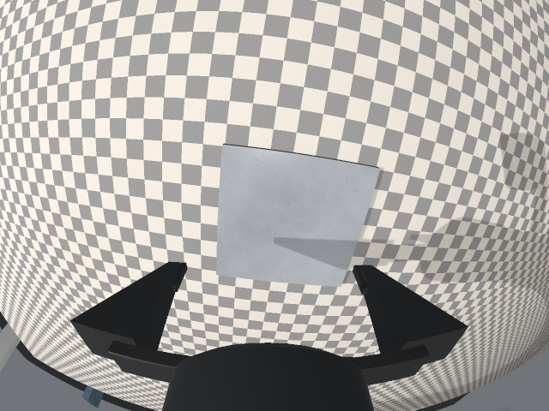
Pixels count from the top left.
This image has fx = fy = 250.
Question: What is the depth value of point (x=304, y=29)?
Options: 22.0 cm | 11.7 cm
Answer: 11.7 cm

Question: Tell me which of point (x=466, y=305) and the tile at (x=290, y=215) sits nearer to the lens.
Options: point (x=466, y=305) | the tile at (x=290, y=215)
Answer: the tile at (x=290, y=215)

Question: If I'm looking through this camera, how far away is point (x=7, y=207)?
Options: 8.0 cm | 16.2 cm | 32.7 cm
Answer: 16.2 cm

